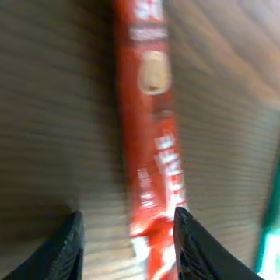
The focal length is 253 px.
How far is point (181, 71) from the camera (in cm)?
12.4
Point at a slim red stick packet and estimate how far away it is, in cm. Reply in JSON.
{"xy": [147, 117], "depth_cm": 9.3}
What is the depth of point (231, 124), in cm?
16.4
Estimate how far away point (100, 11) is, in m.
0.091
